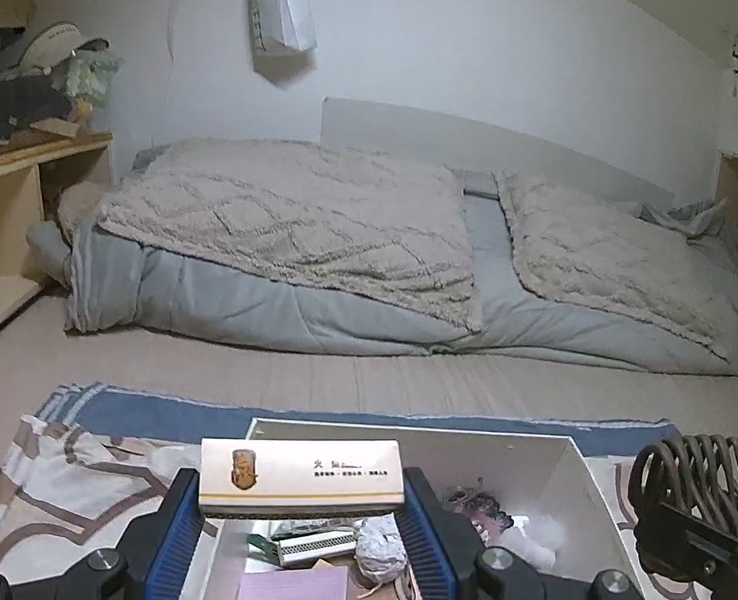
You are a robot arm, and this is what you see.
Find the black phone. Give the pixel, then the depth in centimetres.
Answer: Not in the image
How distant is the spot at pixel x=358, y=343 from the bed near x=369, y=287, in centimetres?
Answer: 9.7 cm
